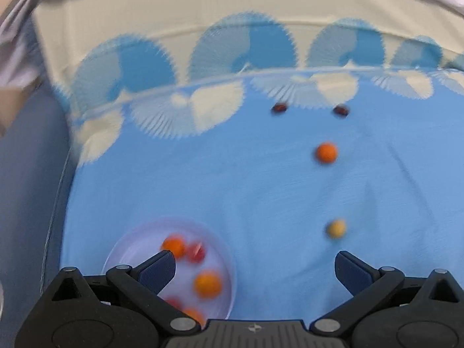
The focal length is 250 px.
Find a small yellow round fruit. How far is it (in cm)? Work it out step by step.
Location: (336, 229)
Edge pixels: (325, 229), (346, 229)
Size in the image = 346 - 325 = 21 px
True size ~ 3.0 cm
Distance = focal length * true size / size in the image = 250 * 3.0 / 21 = 35.7 cm
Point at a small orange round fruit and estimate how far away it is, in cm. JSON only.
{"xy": [326, 153], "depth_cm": 40.4}
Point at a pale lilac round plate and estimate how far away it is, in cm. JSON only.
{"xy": [132, 250], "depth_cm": 32.3}
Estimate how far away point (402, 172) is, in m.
0.39
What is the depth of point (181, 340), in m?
0.05
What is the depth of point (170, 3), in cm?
38.6
